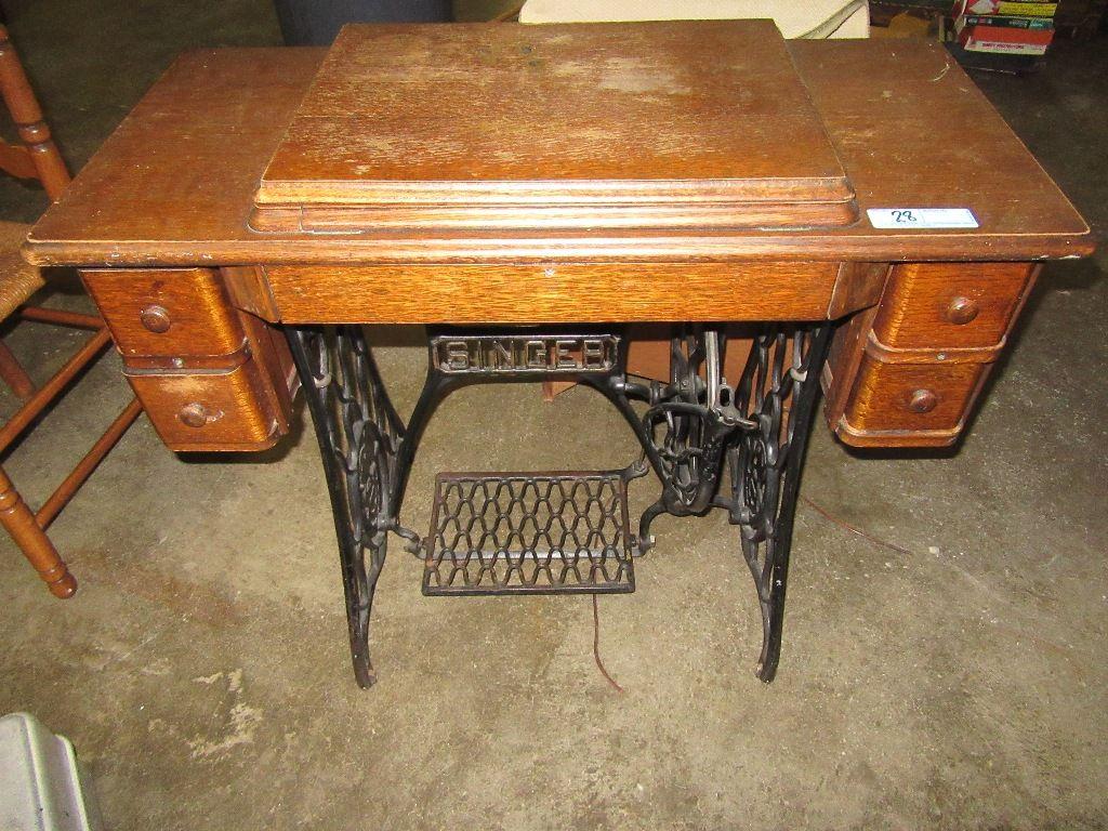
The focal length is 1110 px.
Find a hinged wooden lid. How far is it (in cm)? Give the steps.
Location: (553, 131)
Edge pixels: (282, 140), (823, 131)
Size in the image = √((823 − 282)² + (140 − 131)²) = 541 px
True size ≈ 47.8 cm
Depth = focal length × true size ÷ size in the image = 1110 × 47.8 ÷ 541 = 98.1 cm
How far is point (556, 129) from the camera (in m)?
0.987
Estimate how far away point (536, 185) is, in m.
0.922
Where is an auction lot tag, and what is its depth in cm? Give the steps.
Location: (922, 219)
Edge pixels: (867, 214), (976, 219)
Size in the image = √((976 − 867)² + (219 − 214)²) = 109 px
True size ≈ 9.3 cm
Depth = focal length × true size ÷ size in the image = 1110 × 9.3 ÷ 109 = 94.7 cm
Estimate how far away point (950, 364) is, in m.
1.034
